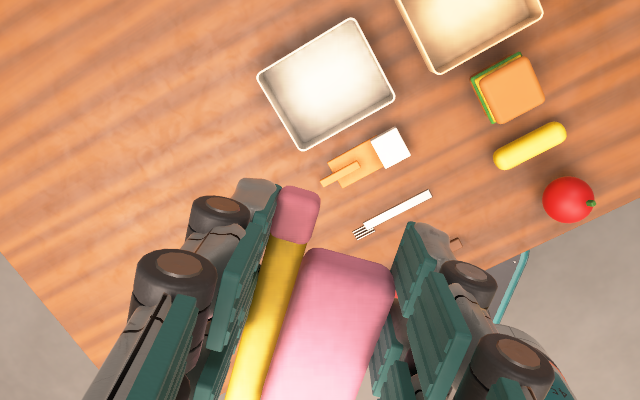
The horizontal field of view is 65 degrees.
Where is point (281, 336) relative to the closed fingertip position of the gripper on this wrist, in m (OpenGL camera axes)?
(-0.013, -0.014, -0.012)

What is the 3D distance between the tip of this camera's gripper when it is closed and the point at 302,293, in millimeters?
7

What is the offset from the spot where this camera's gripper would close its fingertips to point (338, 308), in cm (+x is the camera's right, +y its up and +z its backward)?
(0.4, -0.4, -0.4)

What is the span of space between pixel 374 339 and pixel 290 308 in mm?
28

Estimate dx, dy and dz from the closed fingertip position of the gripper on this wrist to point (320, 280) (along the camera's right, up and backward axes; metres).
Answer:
(-0.001, 0.005, -0.001)

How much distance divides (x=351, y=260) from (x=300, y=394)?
0.046 metres

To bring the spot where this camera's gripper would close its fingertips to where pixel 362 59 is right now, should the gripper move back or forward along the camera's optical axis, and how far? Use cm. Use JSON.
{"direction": "forward", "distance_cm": 59.3}

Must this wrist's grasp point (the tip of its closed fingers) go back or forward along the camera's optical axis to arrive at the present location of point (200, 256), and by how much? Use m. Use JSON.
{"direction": "back", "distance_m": 0.047}

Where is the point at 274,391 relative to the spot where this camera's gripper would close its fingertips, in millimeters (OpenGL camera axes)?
(-16, -33, -15)

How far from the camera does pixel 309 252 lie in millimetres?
158

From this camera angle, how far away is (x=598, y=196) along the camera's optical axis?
0.798m

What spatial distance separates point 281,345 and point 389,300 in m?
0.037

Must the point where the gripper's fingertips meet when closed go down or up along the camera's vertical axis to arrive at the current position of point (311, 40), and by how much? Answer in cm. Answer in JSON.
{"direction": "up", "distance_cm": 24.7}

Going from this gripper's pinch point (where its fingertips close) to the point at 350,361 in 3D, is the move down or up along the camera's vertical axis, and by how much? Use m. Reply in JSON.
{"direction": "down", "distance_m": 0.021}

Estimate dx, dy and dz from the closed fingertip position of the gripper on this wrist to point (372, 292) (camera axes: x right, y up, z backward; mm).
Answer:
(14, 1, -2)

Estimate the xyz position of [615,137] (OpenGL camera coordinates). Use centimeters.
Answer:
(45.0, 9.5, -76.7)

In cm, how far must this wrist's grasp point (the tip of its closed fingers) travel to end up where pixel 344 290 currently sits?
0.7

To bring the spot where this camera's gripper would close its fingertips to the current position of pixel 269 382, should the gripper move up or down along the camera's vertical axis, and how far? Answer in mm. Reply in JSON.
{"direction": "down", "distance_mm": 30}

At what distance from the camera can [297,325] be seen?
0.503 ft

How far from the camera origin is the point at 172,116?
0.781 m
